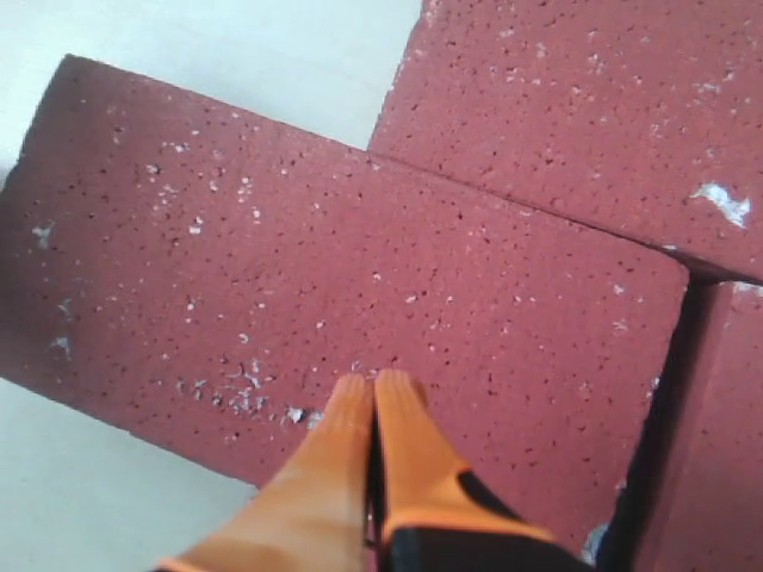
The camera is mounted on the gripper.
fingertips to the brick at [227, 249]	0.111 meters
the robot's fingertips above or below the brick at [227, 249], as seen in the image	below
